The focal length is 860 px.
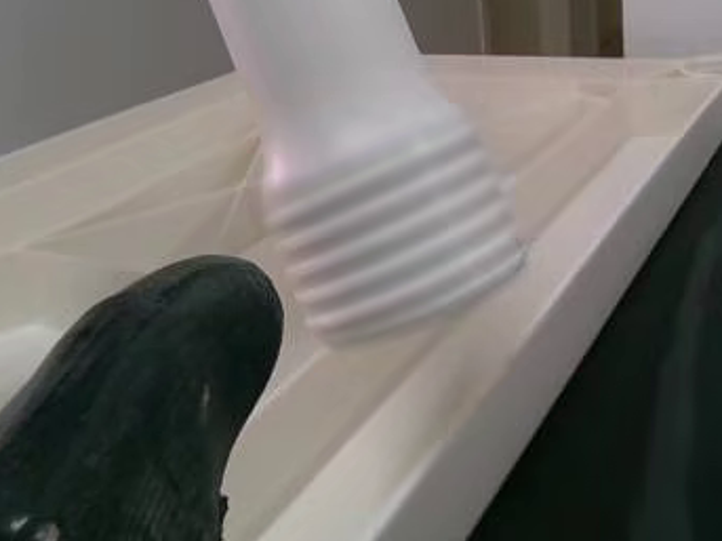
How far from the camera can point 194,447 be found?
0.079m

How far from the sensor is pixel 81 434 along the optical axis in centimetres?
6.7

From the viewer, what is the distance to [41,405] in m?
0.070

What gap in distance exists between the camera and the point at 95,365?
73mm

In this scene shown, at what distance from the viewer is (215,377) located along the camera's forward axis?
83mm

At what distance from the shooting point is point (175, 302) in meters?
0.083

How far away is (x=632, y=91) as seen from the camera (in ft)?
1.422

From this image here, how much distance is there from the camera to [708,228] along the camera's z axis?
13.22 inches
